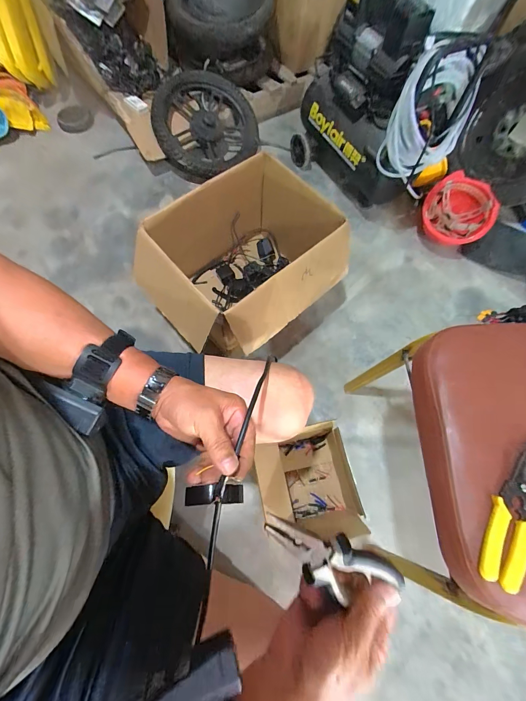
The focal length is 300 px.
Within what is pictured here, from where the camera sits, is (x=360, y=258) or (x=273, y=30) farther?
(x=273, y=30)

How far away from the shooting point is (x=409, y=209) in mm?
1037

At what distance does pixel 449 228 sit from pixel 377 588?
110.3cm

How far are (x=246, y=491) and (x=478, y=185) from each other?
45.78 inches

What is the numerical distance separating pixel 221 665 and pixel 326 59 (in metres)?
1.47

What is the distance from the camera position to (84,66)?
107.4 centimetres

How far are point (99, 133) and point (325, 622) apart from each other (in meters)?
1.63

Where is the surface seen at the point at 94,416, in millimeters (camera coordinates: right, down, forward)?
(-170, 66, 306)

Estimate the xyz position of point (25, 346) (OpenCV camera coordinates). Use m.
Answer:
(-0.227, -0.004, 0.290)

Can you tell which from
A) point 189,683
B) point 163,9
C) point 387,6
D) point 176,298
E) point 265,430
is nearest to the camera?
point 189,683

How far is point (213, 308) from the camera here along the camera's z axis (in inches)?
24.98

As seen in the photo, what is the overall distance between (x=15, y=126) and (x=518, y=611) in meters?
1.86

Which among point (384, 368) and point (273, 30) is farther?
point (273, 30)

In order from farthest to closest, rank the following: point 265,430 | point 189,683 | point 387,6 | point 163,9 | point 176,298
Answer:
1. point 163,9
2. point 387,6
3. point 176,298
4. point 265,430
5. point 189,683

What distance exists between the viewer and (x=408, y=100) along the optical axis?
0.79 metres

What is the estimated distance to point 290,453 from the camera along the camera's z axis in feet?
2.67

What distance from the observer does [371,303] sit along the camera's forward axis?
935 mm

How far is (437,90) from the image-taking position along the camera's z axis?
2.682 feet

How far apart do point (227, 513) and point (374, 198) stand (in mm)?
1063

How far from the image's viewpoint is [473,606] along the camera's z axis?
1.459 feet

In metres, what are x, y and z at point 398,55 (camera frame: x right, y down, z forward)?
(0.351, -0.762, 0.785)

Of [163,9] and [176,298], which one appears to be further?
[163,9]

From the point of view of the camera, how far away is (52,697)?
290 millimetres
